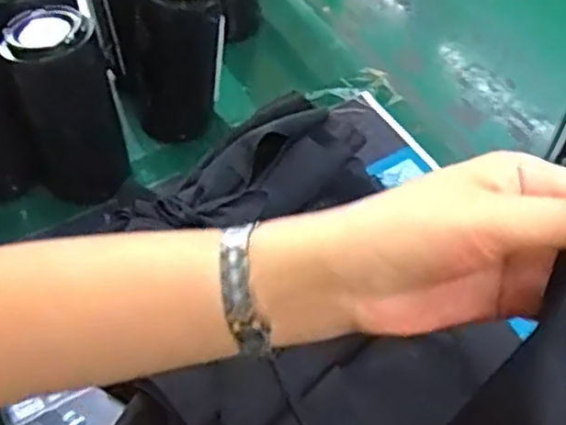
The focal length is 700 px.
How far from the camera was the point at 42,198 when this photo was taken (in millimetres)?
558

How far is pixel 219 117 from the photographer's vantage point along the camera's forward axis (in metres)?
0.600

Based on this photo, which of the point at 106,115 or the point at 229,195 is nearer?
the point at 229,195

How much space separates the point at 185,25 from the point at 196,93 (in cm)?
7.0

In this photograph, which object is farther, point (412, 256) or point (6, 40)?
point (6, 40)

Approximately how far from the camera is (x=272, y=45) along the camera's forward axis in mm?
695

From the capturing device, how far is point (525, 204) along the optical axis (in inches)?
10.45

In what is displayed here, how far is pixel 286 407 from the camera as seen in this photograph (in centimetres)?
39.5

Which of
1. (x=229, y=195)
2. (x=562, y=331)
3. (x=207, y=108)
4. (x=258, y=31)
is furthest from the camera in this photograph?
(x=258, y=31)

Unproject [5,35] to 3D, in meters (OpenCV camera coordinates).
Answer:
(-0.177, -0.114, 0.454)

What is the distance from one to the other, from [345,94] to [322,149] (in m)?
0.186

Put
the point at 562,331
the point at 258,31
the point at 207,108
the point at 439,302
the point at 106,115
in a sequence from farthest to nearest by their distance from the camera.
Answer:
the point at 258,31
the point at 207,108
the point at 106,115
the point at 439,302
the point at 562,331

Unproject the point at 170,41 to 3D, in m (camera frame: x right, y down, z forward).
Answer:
(-0.084, -0.128, 0.526)

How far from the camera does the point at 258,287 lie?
0.975 feet

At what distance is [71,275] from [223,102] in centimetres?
31.2

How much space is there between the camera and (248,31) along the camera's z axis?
0.688 metres

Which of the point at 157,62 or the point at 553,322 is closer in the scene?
the point at 553,322

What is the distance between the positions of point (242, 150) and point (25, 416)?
0.699 ft

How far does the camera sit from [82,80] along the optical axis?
496 mm

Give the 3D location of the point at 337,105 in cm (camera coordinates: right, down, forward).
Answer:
(4.9, -9.7, 62.6)

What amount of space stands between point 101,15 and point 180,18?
0.264 ft

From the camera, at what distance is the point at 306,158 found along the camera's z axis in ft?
1.508

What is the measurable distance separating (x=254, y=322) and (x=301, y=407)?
112 millimetres
